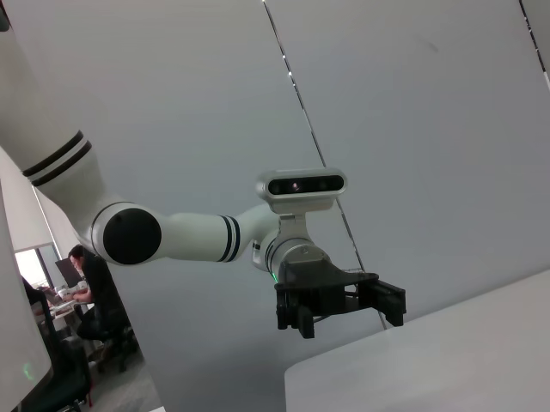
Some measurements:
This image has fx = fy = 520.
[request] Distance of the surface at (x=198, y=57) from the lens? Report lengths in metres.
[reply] 0.840 metres
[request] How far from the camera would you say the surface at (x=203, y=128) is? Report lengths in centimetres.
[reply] 85.2 centimetres
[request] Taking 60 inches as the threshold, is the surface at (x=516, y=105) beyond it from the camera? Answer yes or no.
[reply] no
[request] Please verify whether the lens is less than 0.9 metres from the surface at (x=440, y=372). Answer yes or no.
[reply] yes
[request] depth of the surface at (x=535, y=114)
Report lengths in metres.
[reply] 0.850 metres
